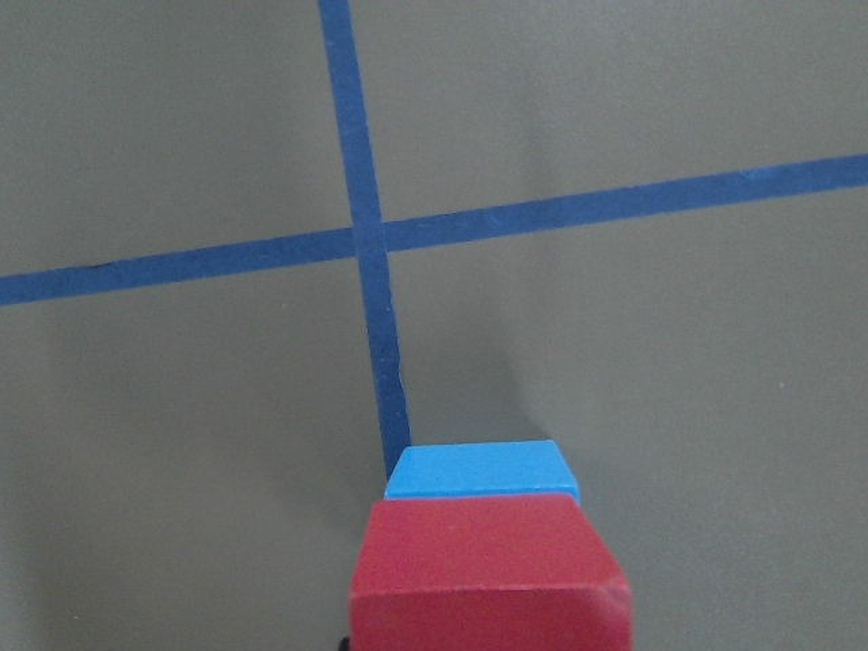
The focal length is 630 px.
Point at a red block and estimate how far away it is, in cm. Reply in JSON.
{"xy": [488, 558], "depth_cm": 13.2}
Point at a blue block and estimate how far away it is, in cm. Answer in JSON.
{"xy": [476, 471], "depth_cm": 18.0}
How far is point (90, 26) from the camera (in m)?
0.214
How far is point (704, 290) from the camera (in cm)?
20.4
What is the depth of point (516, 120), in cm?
20.6
